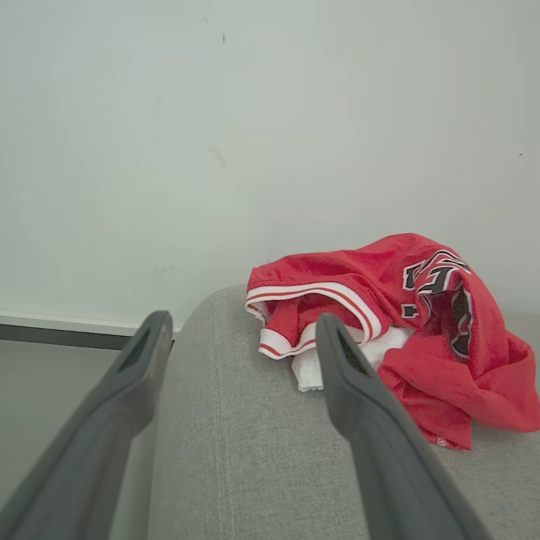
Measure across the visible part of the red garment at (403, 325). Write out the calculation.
Actual span ≈ 22.6 cm
Edges: (279, 260), (537, 396)
Span in the image = √((537 − 279)² + (396 − 260)²) = 292 px
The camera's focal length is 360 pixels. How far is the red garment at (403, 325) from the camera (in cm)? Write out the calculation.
Distance from the camera = focal length × actual span / span in the image = 360 × 22.6 / 292 = 27.9 cm
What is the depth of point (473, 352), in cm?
25.9
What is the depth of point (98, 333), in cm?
75.4
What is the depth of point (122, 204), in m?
0.62
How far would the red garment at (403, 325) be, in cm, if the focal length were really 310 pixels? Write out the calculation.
Distance from the camera = focal length × actual span / span in the image = 310 × 22.6 / 292 = 24.0 cm
